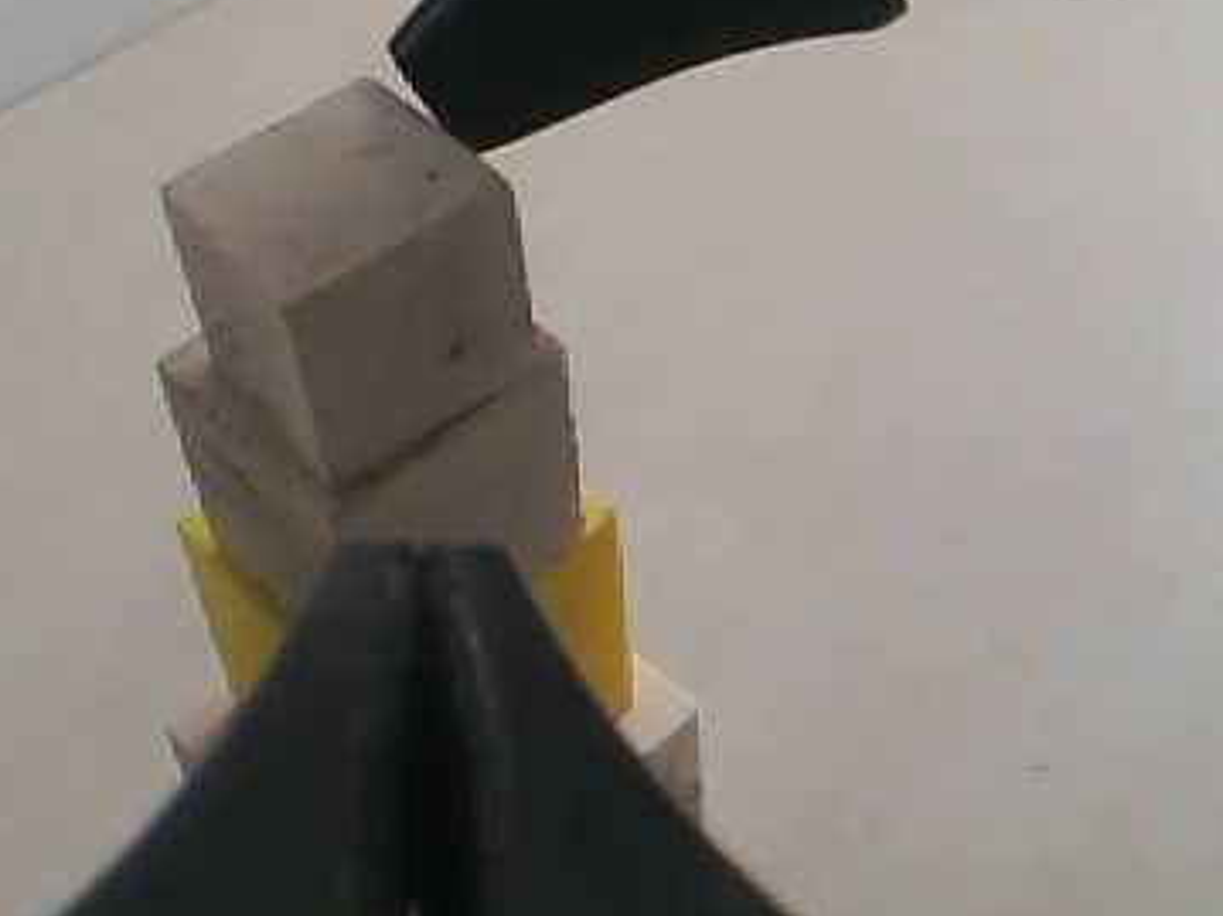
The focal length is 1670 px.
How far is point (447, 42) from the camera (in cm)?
25.4
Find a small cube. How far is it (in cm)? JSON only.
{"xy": [349, 246], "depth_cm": 24.5}
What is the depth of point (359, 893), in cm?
7.4
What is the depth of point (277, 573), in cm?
29.3
